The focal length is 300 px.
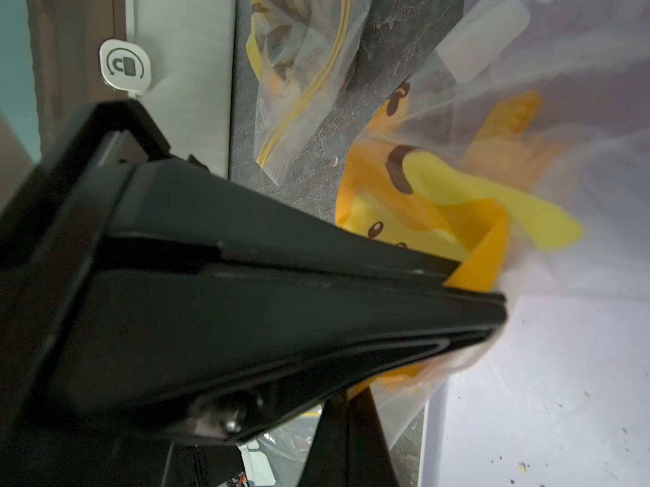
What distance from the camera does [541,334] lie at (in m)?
0.14

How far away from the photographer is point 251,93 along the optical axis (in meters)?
0.42

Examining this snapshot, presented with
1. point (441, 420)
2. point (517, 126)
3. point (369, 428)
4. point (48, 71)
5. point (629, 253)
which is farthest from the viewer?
point (48, 71)

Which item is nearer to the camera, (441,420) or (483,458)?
(483,458)

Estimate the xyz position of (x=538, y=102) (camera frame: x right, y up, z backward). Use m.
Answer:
(0.104, 0.064, -0.139)

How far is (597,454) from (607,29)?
172 millimetres

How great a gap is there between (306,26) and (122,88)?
0.946 feet

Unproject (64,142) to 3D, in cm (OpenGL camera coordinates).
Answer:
(-6.1, 2.2, -7.5)

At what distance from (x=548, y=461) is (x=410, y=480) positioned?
111 millimetres

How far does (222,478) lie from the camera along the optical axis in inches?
16.85

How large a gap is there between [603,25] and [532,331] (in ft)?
0.43

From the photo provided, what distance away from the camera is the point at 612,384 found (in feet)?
0.41

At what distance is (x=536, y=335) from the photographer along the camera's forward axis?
147 millimetres

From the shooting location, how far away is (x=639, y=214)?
0.11 metres

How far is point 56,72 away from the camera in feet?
1.16

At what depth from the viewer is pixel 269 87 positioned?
214 mm

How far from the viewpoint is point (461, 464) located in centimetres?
18.6

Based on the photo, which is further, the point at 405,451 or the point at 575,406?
the point at 405,451

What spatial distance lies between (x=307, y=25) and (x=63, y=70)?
0.32 metres

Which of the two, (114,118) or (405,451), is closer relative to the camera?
(114,118)

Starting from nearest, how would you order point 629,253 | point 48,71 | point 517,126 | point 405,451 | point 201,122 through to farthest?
point 629,253 < point 517,126 < point 405,451 < point 48,71 < point 201,122

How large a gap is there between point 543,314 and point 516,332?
0.67 inches

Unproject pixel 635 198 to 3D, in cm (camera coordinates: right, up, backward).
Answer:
(12.6, 1.7, -11.4)
